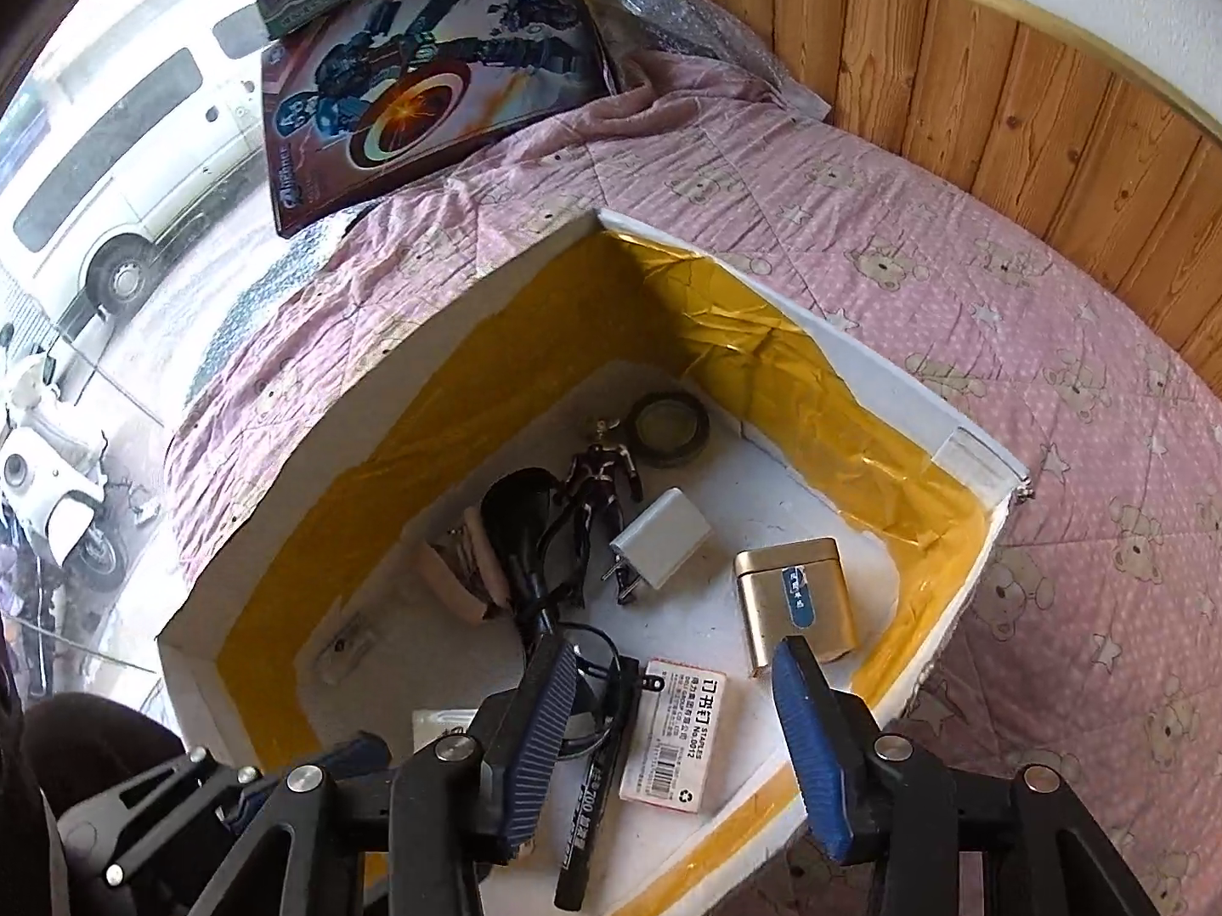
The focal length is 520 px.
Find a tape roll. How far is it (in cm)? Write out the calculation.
Location: (668, 431)
Edge pixels: (634, 459), (697, 399)
Apparent size = √((697 − 634)² + (459 − 399)²) = 87 px
Physical size ≈ 5.1 cm
Distance from the camera = focal length × physical size / apparent size = 520 × 5.1 / 87 = 30.5 cm
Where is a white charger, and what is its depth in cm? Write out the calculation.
Location: (664, 541)
Edge pixels: (631, 523), (677, 569)
Apparent size = √((677 − 631)² + (569 − 523)²) = 65 px
Physical size ≈ 3.2 cm
Distance from the camera = focal length × physical size / apparent size = 520 × 3.2 / 65 = 25.6 cm
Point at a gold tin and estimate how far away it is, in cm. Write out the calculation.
Location: (793, 600)
Edge pixels: (743, 615), (847, 593)
Apparent size = √((847 − 743)² + (615 − 593)²) = 106 px
Physical size ≈ 4.6 cm
Distance from the camera = focal length × physical size / apparent size = 520 × 4.6 / 106 = 22.6 cm
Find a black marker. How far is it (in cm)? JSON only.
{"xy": [589, 821], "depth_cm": 21.0}
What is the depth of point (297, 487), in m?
0.19
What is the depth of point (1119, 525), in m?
0.26
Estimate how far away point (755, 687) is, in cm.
24.3
